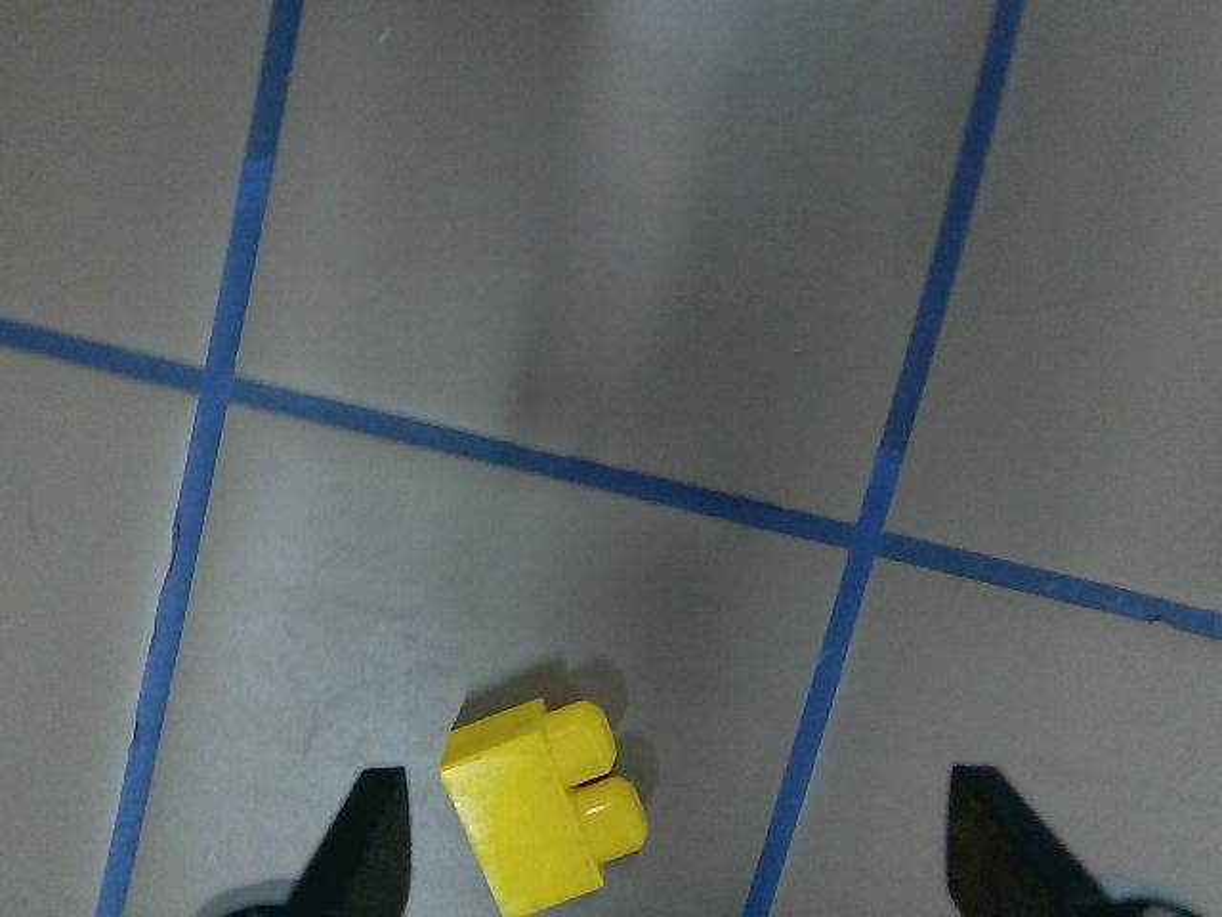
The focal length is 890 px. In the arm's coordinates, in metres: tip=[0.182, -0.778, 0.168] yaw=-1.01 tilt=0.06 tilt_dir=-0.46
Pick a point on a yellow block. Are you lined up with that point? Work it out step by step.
Yellow block: pixel (545, 816)
Spot straight below the gripper: (631, 584)
Gap right in the image ≈ -0.032 m
Gap up in the image ≈ -0.072 m
Image right, in the arm's axes = (cos(yaw), sin(yaw)) = (cos(-1.01), sin(-1.01)) = (0.532, -0.847)
Image up, in the arm's axes = (-sin(yaw), cos(yaw)) = (0.847, 0.532)
Move = gap right * image right + gap up * image up = -0.032 * (0.532, -0.847) + (-0.072) * (0.847, 0.532) = (-0.078, -0.011) m
Target = tip + move = (0.182, -0.778) + (-0.078, -0.011) = (0.104, -0.789) m
Distance to move = sqrt((-0.078)^2 + (-0.011)^2) = 0.079 m
Lined up (within 0.02 m)? 0.079 >= 0.02, so no
